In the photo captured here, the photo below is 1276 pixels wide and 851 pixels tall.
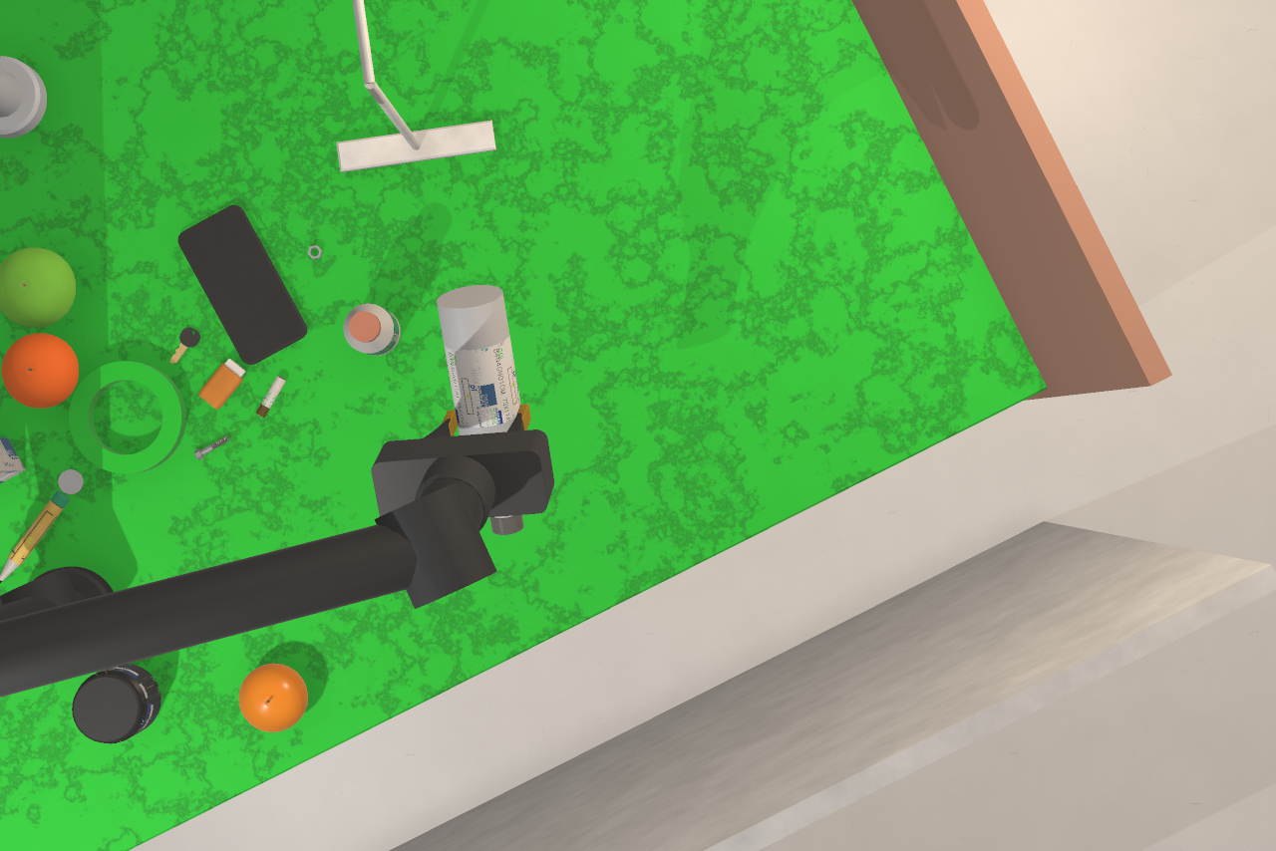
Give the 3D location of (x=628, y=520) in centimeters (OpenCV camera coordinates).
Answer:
(-1.0, 9.7, 238.3)

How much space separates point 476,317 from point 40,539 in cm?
59.5

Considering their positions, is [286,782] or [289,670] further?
[286,782]

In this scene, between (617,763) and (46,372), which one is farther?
(617,763)

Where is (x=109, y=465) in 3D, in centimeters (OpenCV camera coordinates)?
(-53.5, 4.1, 235.9)

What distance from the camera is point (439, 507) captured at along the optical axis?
1.859m

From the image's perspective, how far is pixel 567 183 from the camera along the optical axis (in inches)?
93.93

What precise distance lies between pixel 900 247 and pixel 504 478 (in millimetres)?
599

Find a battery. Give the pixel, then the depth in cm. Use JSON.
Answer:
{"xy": [270, 397], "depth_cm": 237.4}

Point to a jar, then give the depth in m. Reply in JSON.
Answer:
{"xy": [116, 704], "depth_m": 2.286}

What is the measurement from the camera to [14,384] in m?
2.320

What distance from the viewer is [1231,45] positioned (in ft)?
9.819

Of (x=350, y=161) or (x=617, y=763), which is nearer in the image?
(x=350, y=161)

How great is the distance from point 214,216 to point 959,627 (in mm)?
878

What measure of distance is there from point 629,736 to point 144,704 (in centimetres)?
78.0

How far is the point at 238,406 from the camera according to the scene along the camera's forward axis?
2384mm

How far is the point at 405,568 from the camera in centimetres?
185.6

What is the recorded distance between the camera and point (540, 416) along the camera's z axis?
2384mm

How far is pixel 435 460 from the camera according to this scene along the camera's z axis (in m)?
1.983
